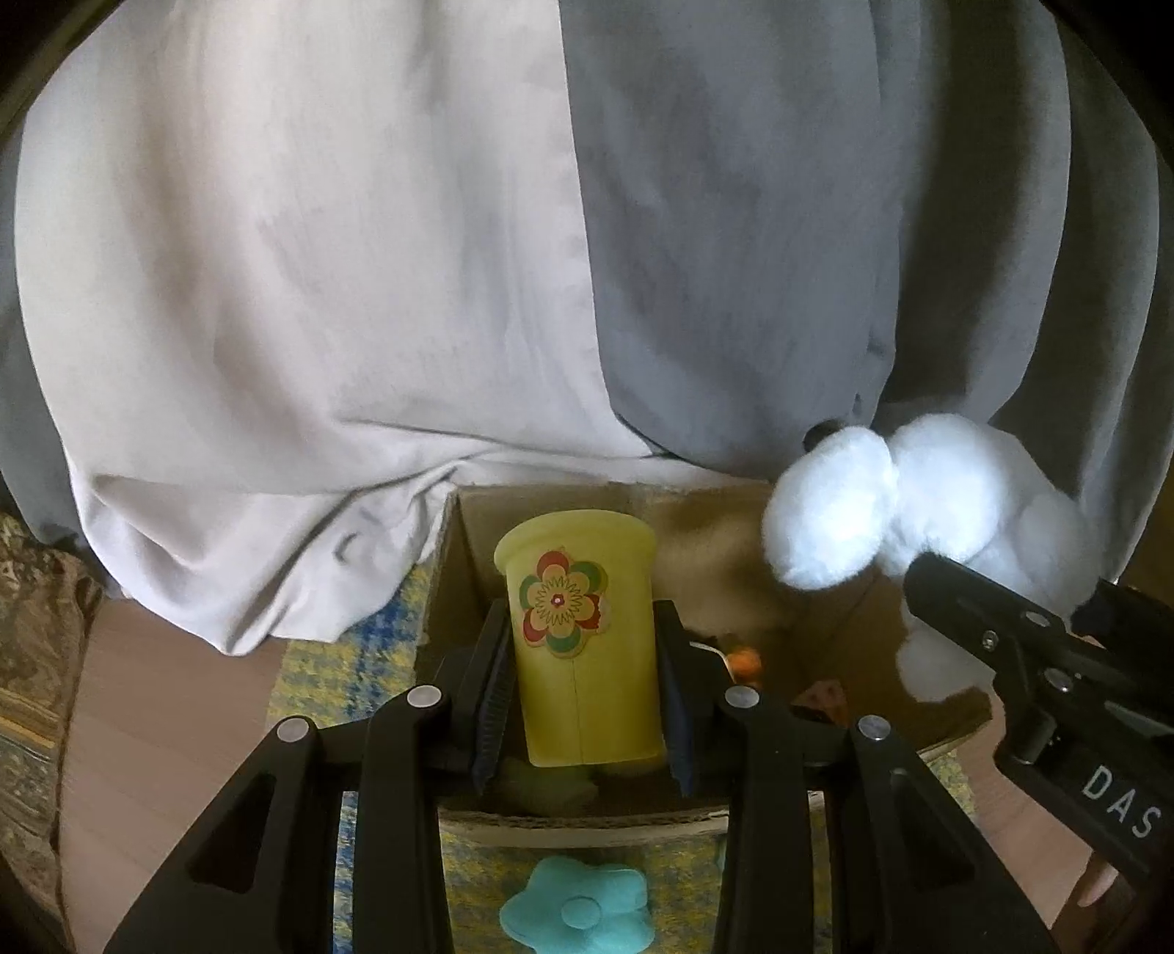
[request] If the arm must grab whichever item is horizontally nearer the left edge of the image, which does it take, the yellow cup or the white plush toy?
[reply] The yellow cup
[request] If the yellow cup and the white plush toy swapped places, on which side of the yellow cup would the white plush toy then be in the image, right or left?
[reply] Left
